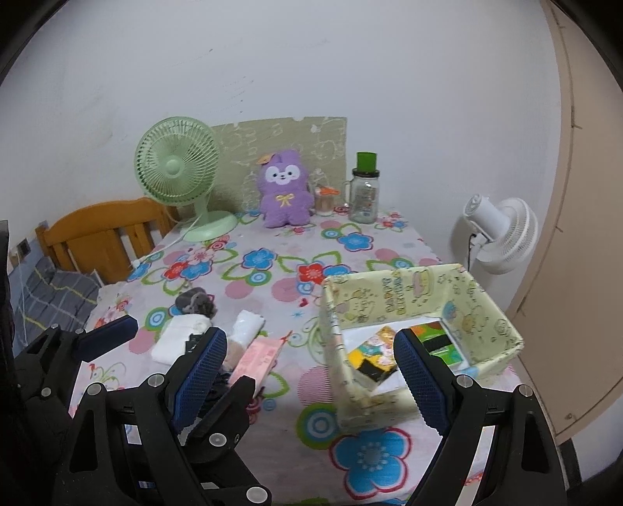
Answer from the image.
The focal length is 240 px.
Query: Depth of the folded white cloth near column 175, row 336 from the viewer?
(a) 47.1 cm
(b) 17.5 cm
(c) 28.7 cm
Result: (c) 28.7 cm
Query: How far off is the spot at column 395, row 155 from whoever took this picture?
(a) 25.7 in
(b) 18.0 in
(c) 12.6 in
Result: (a) 25.7 in
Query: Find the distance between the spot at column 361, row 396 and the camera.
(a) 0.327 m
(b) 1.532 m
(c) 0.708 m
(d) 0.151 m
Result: (d) 0.151 m
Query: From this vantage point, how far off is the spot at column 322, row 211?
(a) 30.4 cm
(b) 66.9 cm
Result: (b) 66.9 cm
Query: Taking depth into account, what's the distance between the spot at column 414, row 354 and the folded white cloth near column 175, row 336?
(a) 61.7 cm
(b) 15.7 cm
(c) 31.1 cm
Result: (c) 31.1 cm
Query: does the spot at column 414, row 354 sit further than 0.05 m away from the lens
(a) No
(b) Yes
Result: (b) Yes
